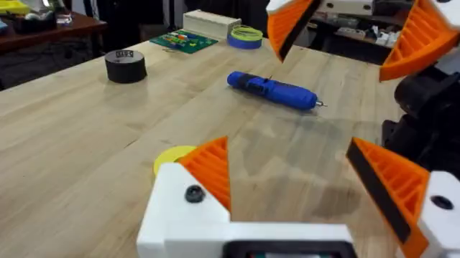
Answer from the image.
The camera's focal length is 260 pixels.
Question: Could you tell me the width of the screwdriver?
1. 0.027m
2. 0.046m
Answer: 2

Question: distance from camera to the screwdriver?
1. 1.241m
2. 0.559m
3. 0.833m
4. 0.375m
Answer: 2

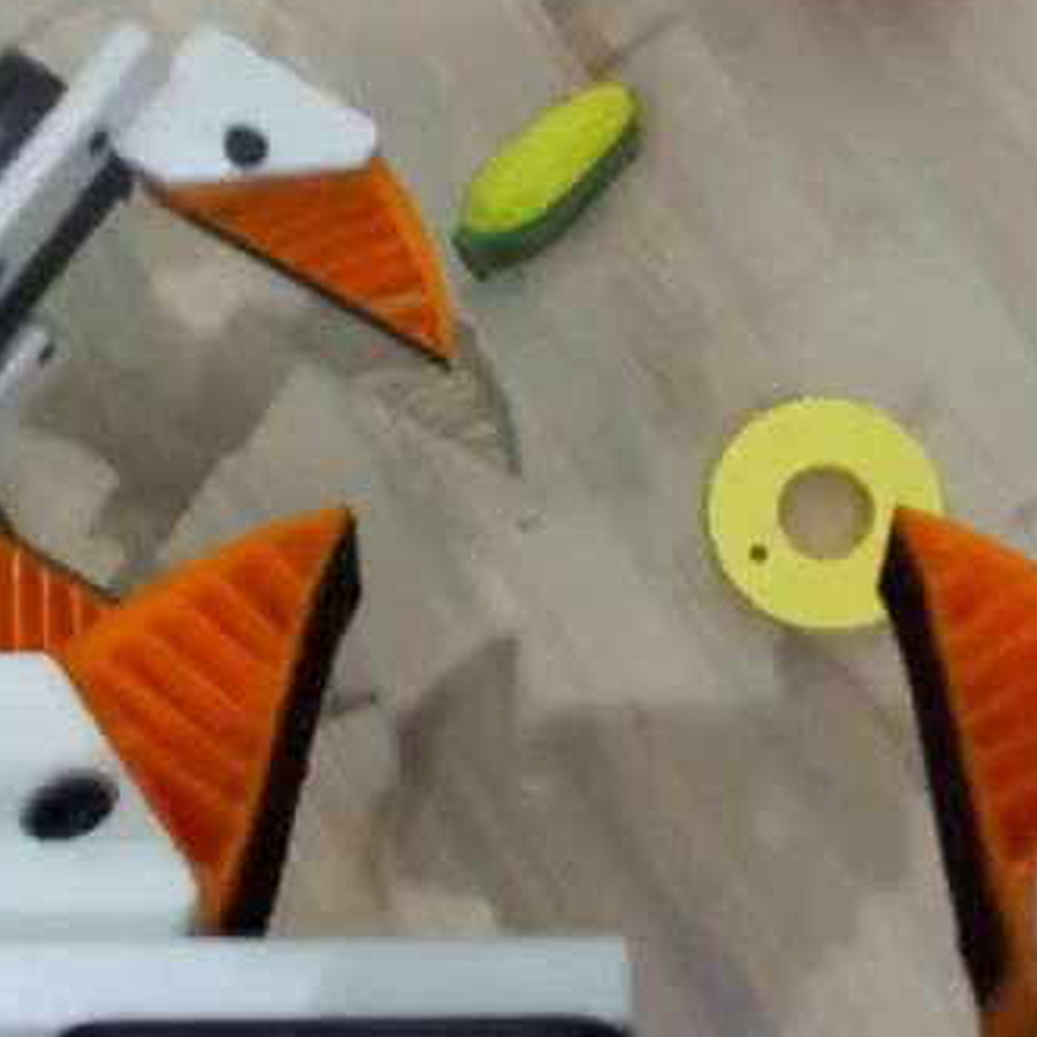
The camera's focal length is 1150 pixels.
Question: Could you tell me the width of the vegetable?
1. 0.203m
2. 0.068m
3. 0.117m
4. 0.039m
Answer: 4

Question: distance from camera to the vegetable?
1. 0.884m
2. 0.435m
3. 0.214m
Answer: 2

